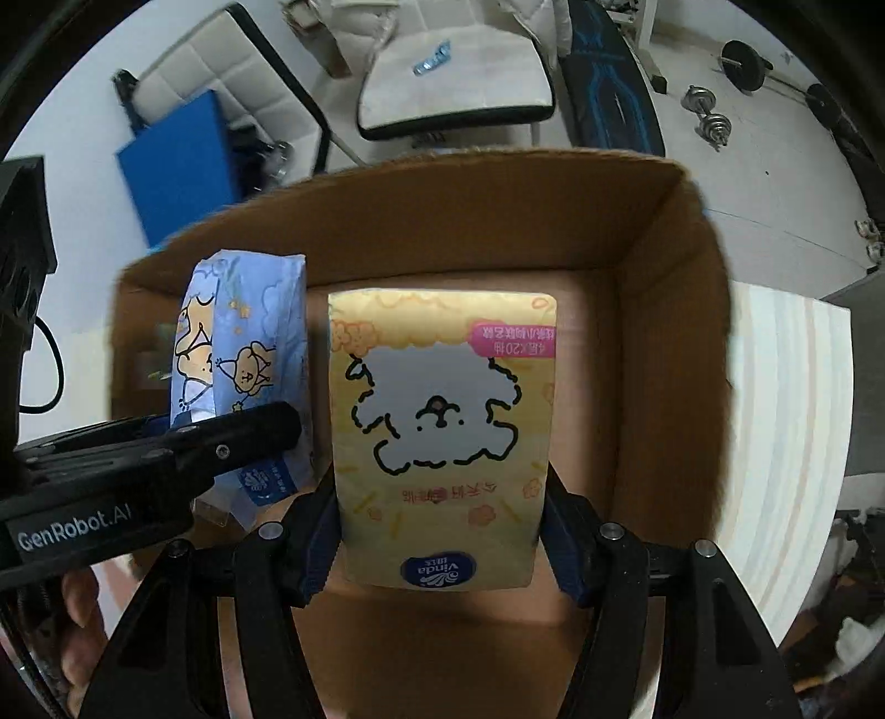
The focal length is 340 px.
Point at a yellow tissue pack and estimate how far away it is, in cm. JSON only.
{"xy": [441, 383], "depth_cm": 8.7}
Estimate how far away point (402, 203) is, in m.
0.134
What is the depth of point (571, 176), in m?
0.107
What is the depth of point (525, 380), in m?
0.087
